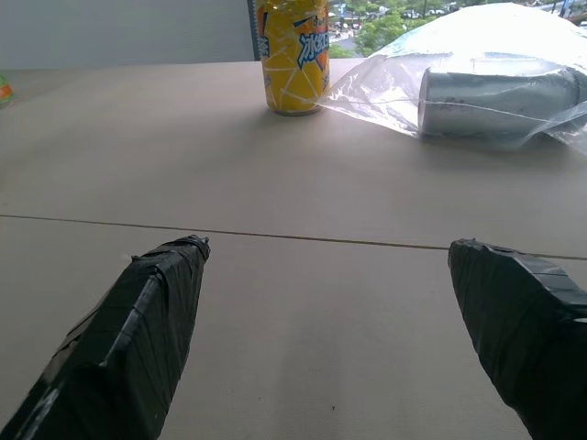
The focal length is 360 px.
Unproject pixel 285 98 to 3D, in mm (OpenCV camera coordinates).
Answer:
(-3, -120, 357)

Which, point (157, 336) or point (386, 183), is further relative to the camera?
point (386, 183)

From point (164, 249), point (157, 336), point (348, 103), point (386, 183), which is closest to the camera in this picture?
point (157, 336)

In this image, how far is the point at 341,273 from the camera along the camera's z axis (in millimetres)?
190

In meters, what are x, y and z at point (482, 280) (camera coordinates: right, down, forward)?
(0.045, 0.014, 0.084)

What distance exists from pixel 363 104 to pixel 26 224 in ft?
0.96

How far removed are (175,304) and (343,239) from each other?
0.14 metres

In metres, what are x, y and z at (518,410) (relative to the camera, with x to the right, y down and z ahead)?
(0.046, 0.038, 0.071)

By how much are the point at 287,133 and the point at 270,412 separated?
0.26 metres

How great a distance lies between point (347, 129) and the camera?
335mm

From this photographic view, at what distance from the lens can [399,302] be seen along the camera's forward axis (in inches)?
6.70

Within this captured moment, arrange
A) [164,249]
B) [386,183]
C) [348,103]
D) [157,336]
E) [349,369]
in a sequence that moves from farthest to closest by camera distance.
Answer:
1. [348,103]
2. [386,183]
3. [349,369]
4. [164,249]
5. [157,336]

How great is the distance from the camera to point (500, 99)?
27.3 cm

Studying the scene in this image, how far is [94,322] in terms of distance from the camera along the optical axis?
5.9cm

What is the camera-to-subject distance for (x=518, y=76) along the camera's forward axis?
270 mm

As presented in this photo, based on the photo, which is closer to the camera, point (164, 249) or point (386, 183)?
point (164, 249)

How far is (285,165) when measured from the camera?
291 mm

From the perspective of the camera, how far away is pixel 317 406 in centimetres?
13.4

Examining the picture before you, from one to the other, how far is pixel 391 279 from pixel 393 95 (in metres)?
0.21

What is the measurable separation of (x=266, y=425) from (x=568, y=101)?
0.29 m

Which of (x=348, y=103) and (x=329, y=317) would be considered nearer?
(x=329, y=317)

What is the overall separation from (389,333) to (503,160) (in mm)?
184

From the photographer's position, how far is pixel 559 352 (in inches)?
2.38
